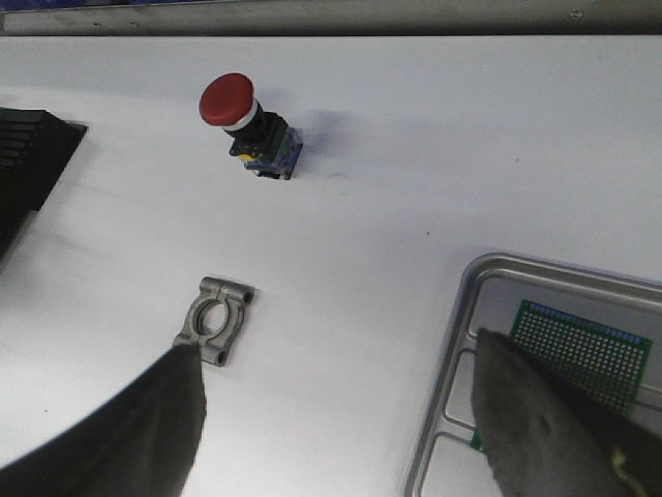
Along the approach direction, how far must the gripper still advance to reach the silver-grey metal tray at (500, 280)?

Around 156 millimetres

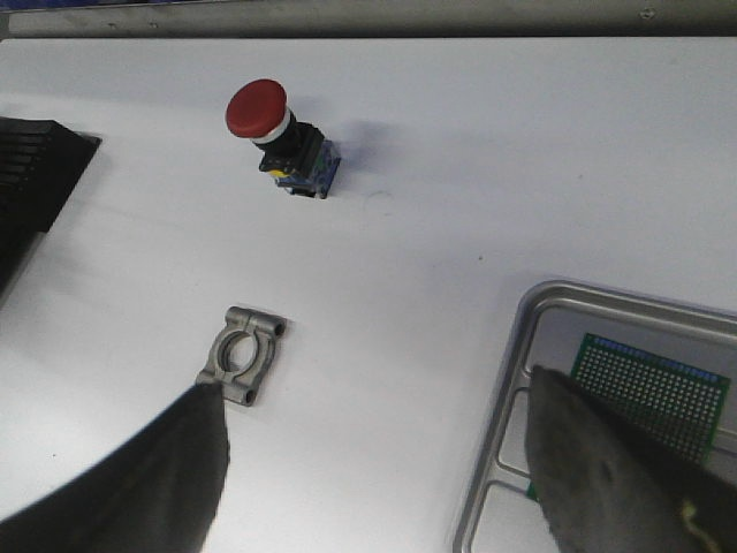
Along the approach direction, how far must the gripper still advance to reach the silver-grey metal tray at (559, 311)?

Around 155 millimetres

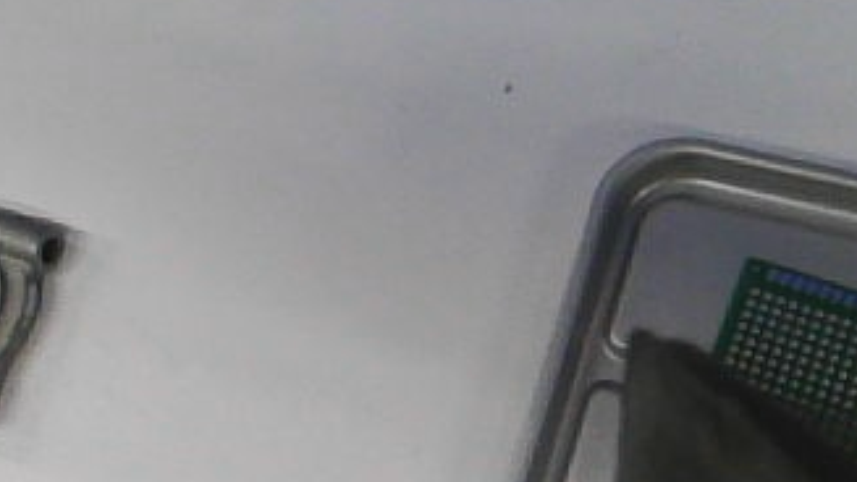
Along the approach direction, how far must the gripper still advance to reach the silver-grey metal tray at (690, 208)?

Around 156 millimetres

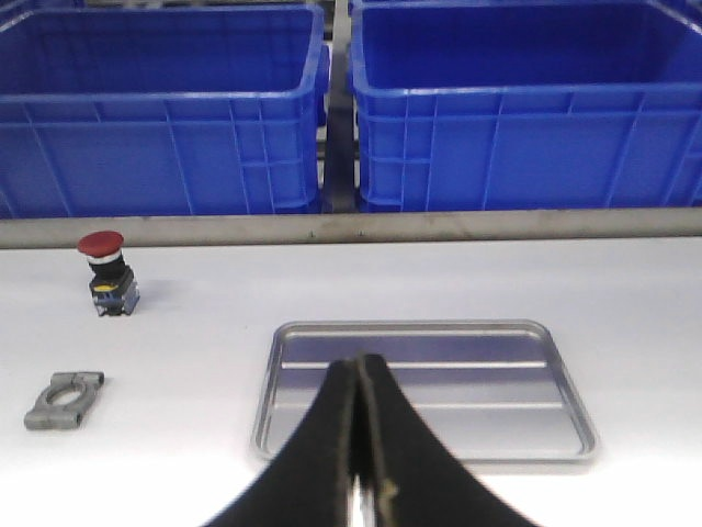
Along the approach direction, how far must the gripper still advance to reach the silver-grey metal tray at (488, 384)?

Around 262 millimetres

